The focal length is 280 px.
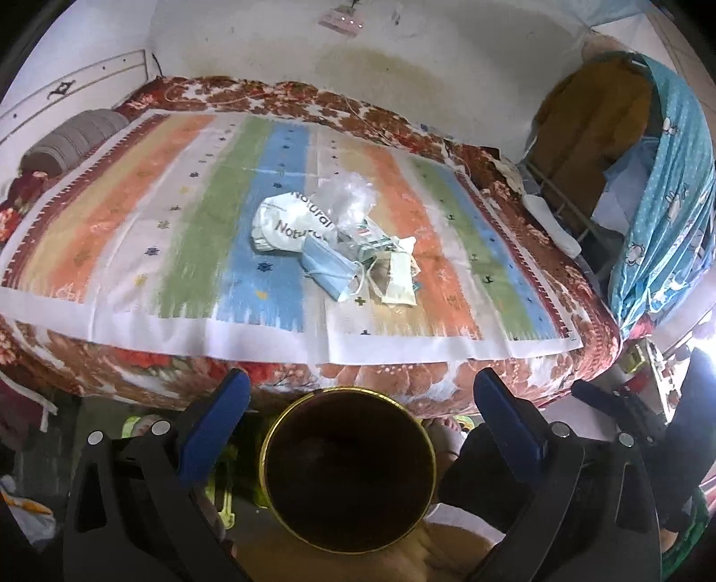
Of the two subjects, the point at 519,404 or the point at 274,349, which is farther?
the point at 274,349

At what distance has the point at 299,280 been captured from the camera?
1.305ft

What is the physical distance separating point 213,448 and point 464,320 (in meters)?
0.463

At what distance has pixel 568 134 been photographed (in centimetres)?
89.5

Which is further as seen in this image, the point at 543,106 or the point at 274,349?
the point at 543,106

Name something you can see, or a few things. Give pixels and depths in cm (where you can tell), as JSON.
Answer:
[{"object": "blue cloth", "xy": [662, 202]}, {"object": "striped cloth", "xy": [188, 233], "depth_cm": 37.0}, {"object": "pale sachet", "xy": [398, 280], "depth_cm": 39.7}, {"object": "clear plastic bag", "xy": [353, 197]}, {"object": "grey pillow", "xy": [76, 139]}, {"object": "floral blanket", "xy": [402, 385], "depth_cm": 39.1}]

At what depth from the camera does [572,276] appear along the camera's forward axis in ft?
2.571

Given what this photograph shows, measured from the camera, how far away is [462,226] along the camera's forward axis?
28.71 inches

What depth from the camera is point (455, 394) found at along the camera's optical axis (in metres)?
0.437

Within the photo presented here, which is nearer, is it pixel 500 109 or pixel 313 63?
pixel 313 63

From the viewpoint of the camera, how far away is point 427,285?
488 mm

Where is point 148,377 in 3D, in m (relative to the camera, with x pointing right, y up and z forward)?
(-0.304, -0.116, 0.291)

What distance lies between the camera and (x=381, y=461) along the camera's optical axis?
1.439ft

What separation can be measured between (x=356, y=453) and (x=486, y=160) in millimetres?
1395

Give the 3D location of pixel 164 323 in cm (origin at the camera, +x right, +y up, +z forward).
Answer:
(-24.7, -3.5, 27.8)

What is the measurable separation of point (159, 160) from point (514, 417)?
75.6cm

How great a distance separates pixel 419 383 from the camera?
397 millimetres

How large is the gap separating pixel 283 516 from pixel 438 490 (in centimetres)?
38.2
